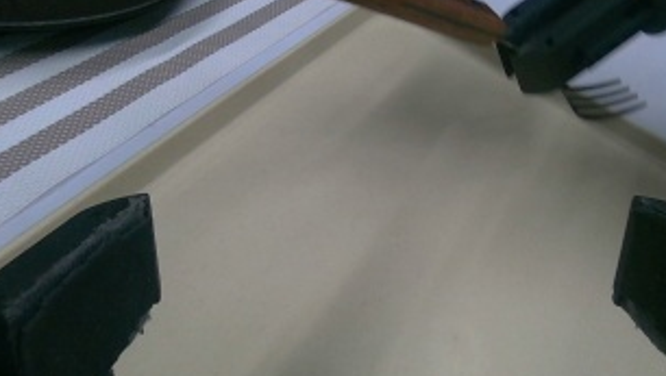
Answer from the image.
Measured from the camera, the closer of the spot at (355, 38) and the spot at (334, 159) is the spot at (334, 159).
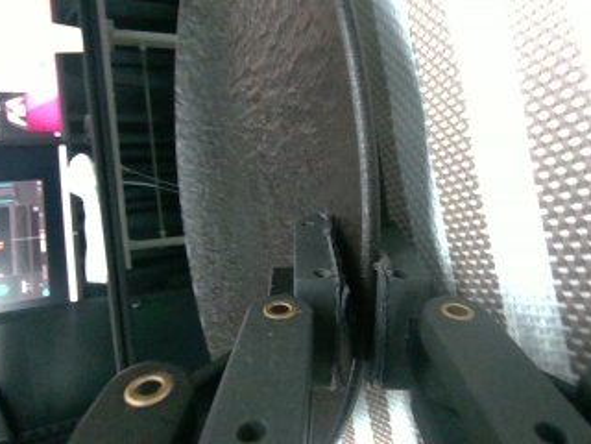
Measured from the camera, the closer of the spot at (514, 73) and the spot at (89, 385) is the spot at (514, 73).
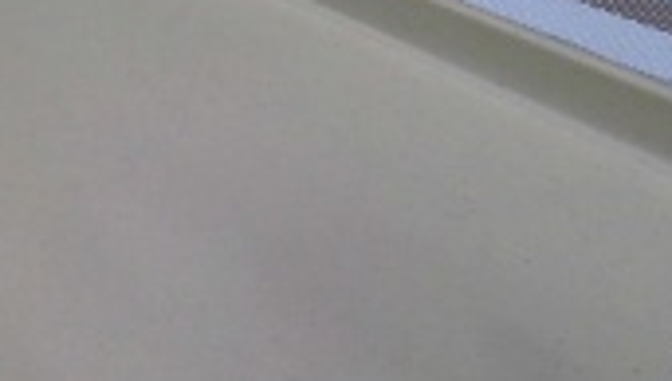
Measured from the camera, the closer of the spot at (182, 29) and the spot at (29, 280) is the spot at (29, 280).
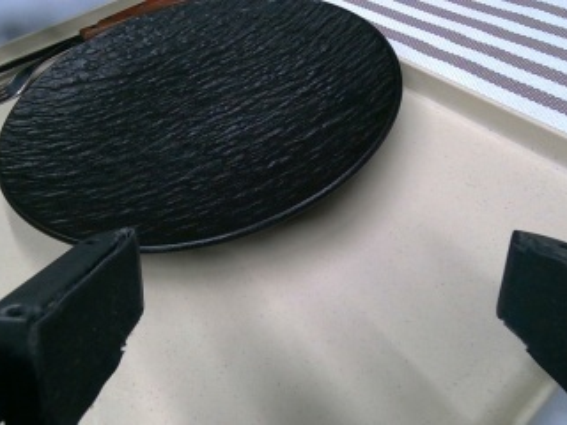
Measured from the camera, the closer of the spot at (305, 208) and the spot at (403, 66) is the spot at (305, 208).
